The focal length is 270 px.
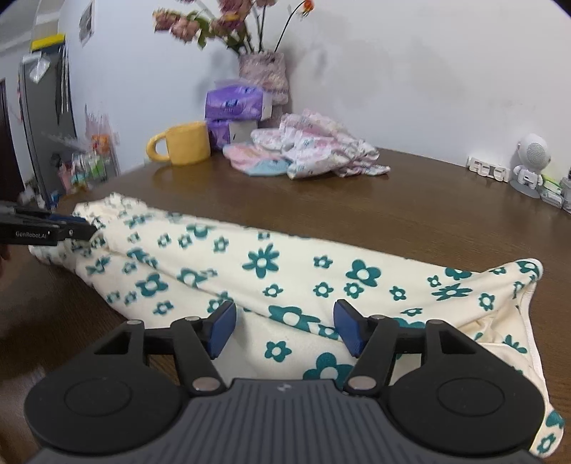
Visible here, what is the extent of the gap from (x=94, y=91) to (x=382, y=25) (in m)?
1.95

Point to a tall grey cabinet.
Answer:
(46, 117)

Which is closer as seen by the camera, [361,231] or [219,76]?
[361,231]

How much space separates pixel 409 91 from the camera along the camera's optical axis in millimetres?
503

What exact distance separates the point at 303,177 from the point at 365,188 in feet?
0.33

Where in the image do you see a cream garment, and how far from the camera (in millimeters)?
[271, 282], 197 millimeters

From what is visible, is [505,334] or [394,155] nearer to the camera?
[505,334]

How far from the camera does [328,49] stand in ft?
1.80

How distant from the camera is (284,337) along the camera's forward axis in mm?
152

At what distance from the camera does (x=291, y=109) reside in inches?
27.46

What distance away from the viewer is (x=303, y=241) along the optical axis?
233mm

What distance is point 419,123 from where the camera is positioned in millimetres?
530

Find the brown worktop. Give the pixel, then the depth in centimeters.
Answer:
(410, 214), 30.5 centimeters

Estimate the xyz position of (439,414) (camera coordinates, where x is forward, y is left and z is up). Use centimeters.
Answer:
(4.0, -3.2, -3.6)

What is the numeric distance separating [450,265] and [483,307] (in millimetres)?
99

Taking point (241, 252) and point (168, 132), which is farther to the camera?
point (168, 132)

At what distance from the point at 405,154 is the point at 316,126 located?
28.0cm

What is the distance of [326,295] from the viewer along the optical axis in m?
0.18

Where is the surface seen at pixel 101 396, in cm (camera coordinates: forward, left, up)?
(4.2, 4.1, -3.5)

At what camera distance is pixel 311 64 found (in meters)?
0.60
